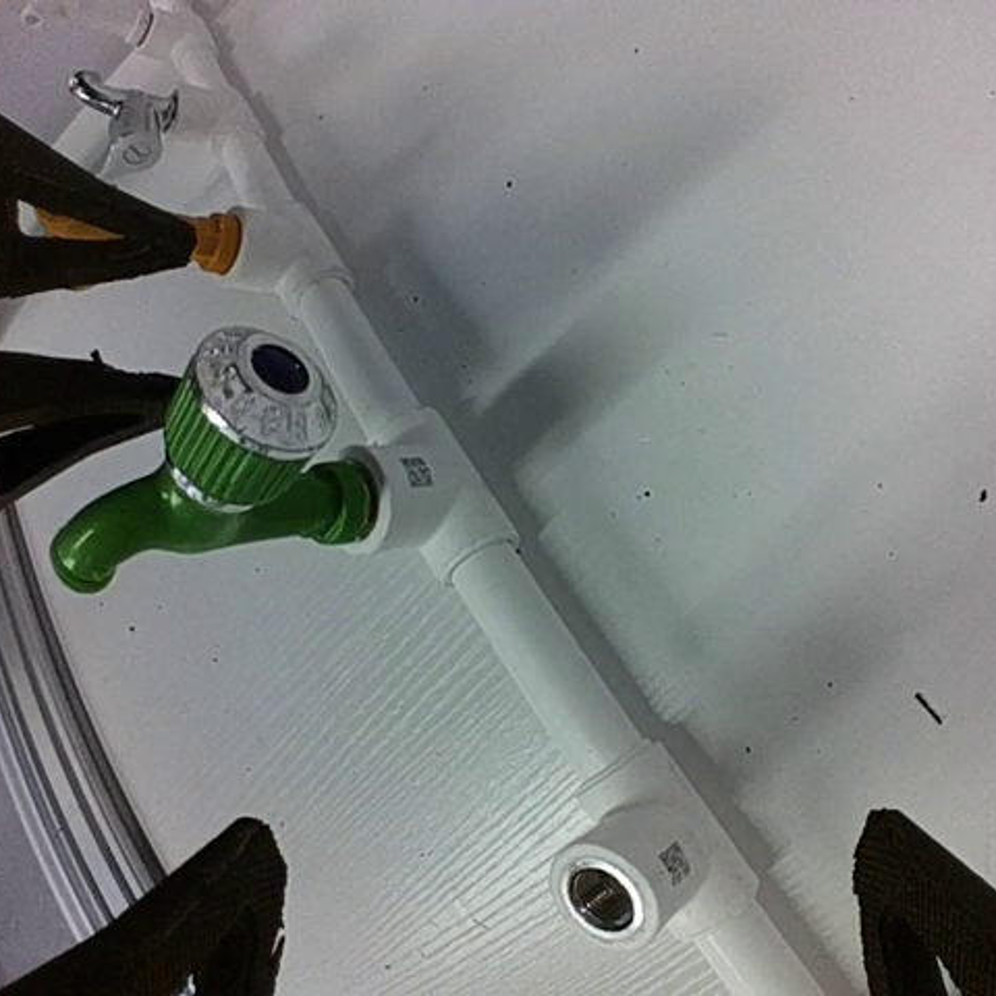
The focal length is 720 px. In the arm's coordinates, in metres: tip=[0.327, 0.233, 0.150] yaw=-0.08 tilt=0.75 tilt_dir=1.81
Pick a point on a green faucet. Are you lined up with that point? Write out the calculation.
Green faucet: pixel (250, 416)
Going straight down, the gripper lands at: (700, 745)
Offset right in the picture ≈ -0.082 m
Offset up in the picture ≈ 0.082 m
Picture right, in the arm's axes = (cos(yaw), sin(yaw)) = (cos(-0.08), sin(-0.08)) = (0.997, -0.080)
Picture up, in the arm's axes = (-sin(yaw), cos(yaw)) = (0.080, 0.997)
Move = offset right × picture right + offset up × picture up = -0.082 × (0.997, -0.080) + 0.082 × (0.080, 0.997) = (-0.075, 0.088) m
Target = tip + move = (0.327, 0.233) + (-0.075, 0.088) = (0.252, 0.321) m
Distance to move = √((-0.075)² + 0.088²) = 0.116 m
Lined up (within 0.02 m)? 0.116 ≥ 0.02, so no
